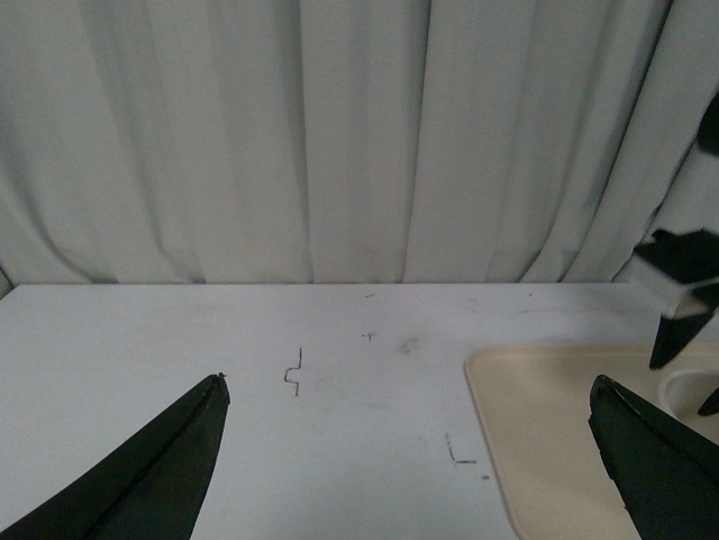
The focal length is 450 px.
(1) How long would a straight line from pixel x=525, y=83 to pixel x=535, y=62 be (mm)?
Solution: 21 millimeters
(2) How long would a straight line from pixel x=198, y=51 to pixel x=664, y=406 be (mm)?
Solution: 541 millimeters
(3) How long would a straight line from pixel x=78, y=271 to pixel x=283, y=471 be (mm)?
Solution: 422 millimeters
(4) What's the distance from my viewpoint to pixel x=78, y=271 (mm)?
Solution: 592 millimeters
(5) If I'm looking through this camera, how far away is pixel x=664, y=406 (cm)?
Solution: 41.1 centimeters
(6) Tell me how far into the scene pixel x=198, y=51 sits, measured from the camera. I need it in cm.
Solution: 41.0 centimeters
